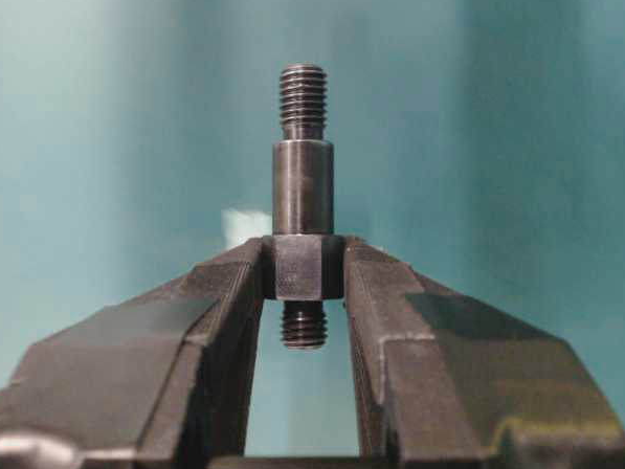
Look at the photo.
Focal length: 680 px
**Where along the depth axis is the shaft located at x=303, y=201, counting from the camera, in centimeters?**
Around 15.2cm

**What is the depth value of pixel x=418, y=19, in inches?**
Around 8.1in

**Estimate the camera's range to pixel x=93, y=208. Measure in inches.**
Around 8.0in

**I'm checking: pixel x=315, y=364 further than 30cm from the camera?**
Nope

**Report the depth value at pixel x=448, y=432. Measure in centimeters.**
Around 6.2cm

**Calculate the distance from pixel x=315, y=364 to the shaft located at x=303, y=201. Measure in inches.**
Around 2.7in

